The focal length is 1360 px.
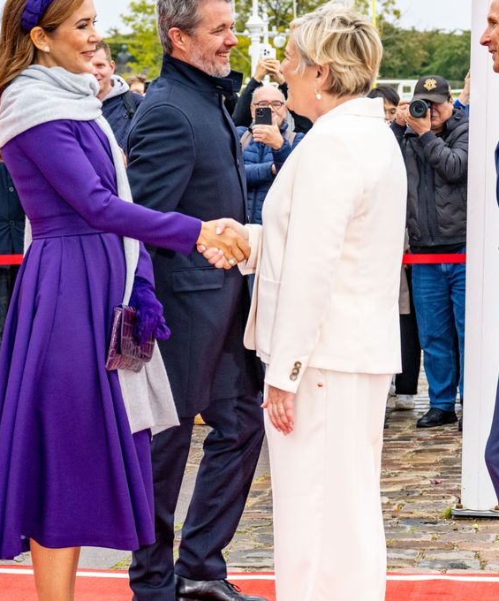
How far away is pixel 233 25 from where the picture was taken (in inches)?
211

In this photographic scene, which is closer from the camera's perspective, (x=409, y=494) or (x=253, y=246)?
(x=253, y=246)

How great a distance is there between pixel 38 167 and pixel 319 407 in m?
1.14

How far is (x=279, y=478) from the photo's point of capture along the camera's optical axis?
4176mm

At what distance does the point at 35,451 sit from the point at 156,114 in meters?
1.47

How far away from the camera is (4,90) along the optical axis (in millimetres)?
4314

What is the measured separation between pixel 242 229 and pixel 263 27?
38.4 metres

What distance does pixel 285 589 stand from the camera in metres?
4.13

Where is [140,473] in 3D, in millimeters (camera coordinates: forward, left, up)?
(4376, 349, -555)

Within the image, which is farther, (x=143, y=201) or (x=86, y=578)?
(x=86, y=578)

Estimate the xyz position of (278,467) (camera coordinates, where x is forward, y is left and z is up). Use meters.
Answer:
(4.18, -0.09, -0.51)

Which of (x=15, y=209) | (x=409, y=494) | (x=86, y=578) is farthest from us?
(x=15, y=209)

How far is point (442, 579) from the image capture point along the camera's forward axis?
579 centimetres

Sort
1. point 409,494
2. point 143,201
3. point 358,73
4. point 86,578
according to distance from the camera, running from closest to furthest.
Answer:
point 358,73 → point 143,201 → point 86,578 → point 409,494

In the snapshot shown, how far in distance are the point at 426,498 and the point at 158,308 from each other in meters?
3.52

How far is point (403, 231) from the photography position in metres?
4.20

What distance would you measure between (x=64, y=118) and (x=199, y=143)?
39.8 inches

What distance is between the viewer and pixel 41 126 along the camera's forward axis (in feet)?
13.8

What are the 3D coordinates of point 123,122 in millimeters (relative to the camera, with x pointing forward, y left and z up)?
(8463, 781, 1101)

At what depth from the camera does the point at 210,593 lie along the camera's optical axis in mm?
5421

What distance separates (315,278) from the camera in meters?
3.96

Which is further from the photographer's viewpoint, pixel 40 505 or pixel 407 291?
pixel 407 291

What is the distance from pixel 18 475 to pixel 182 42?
186 centimetres
